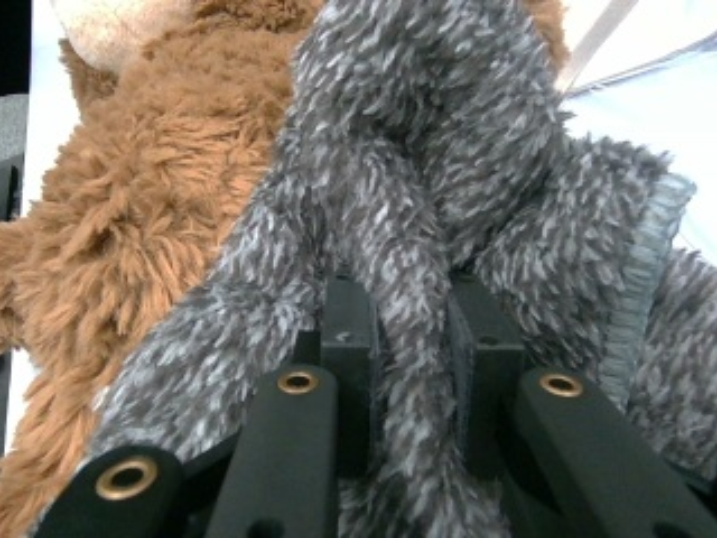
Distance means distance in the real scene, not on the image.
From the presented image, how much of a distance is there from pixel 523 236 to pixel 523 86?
0.029 metres

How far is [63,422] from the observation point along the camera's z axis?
4.76 inches

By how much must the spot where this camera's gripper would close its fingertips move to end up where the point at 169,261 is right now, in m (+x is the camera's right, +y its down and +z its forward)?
(-0.064, -0.009, 0.033)

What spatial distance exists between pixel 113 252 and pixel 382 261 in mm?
101

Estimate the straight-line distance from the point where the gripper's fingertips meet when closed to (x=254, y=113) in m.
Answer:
0.094

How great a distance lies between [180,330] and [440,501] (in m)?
0.054

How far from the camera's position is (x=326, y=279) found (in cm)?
9.5

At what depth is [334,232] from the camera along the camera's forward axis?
10.0cm

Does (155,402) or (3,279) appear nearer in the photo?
(155,402)

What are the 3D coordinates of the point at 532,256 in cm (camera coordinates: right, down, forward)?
(3.3, -0.2, 9.4)

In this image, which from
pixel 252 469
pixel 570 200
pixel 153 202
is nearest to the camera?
pixel 252 469

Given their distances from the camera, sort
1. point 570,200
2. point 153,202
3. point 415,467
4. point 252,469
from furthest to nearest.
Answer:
point 153,202 → point 570,200 → point 415,467 → point 252,469

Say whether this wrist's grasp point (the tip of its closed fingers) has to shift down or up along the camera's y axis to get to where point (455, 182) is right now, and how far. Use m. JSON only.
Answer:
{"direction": "up", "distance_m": 0.024}

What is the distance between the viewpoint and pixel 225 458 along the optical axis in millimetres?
66

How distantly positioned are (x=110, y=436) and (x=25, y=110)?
1746 millimetres

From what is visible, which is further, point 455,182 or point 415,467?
point 455,182

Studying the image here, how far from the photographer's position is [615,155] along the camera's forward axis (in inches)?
3.82

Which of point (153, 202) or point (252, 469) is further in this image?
point (153, 202)

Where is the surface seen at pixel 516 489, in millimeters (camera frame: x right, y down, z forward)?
(22, 31, 68)

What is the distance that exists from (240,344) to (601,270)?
67 mm

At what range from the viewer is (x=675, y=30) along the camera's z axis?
291 millimetres

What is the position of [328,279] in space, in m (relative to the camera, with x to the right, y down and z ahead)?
(-0.006, 0.002, 0.095)

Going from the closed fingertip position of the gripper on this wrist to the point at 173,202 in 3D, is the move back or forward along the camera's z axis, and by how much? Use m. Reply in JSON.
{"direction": "forward", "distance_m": 0.047}

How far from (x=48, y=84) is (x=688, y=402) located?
1.286 feet

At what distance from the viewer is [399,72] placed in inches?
3.67

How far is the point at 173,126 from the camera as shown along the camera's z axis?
16.4 cm

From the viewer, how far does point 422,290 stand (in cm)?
8.7
